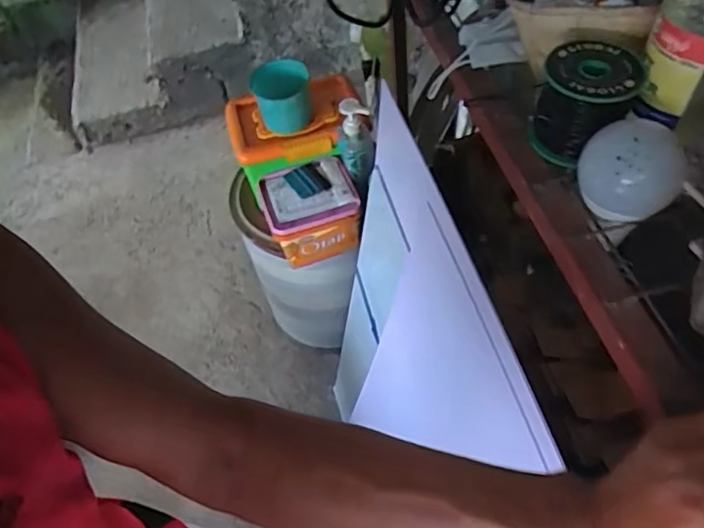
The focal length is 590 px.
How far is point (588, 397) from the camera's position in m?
0.663

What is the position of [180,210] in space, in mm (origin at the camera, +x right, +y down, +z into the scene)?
(-594, -184, 2031)

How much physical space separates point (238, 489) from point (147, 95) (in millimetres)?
2120

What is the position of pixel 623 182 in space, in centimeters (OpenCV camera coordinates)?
(18.3, -5.5, 39.5)

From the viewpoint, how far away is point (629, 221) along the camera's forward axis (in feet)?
1.353

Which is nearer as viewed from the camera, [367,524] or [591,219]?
[367,524]

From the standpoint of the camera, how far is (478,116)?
508 mm

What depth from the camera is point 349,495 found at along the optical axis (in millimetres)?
371

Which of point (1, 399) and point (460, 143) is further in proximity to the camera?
point (460, 143)

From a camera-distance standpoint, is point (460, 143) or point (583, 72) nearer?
point (583, 72)

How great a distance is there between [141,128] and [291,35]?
690mm

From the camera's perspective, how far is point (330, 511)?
1.236ft

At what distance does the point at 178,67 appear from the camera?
2.143 m

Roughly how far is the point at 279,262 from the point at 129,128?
1.241 m

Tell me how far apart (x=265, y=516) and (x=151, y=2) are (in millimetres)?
2515

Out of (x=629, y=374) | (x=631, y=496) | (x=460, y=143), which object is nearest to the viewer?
(x=631, y=496)

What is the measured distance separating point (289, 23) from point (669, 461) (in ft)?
6.469

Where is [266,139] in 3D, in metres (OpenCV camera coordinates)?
(-0.182, -0.266, 1.250)

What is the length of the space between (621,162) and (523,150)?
0.102m

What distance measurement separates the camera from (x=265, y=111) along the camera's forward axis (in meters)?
1.213

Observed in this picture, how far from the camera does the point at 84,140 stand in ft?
7.349

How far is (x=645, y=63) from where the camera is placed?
426 mm

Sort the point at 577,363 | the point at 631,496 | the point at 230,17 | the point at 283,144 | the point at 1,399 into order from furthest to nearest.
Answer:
the point at 230,17 → the point at 283,144 → the point at 577,363 → the point at 631,496 → the point at 1,399
